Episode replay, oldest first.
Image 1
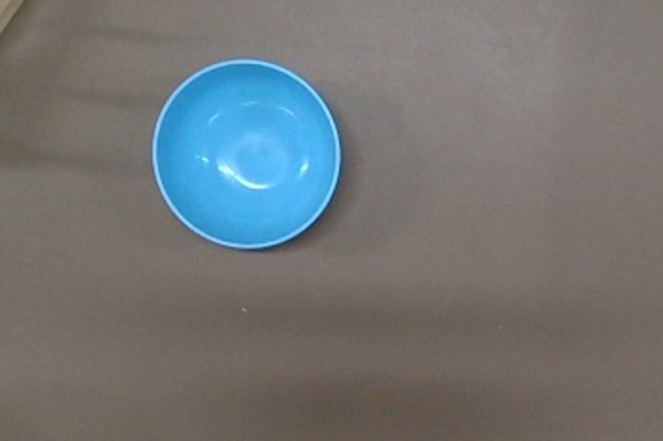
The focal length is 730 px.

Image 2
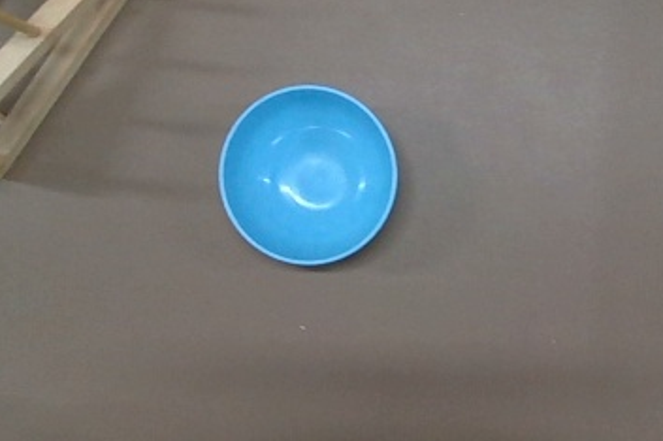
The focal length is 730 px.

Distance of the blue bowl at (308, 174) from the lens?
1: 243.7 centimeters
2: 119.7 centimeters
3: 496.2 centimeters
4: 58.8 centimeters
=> 4
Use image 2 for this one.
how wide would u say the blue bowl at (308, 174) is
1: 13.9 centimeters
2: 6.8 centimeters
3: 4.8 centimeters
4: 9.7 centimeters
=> 1
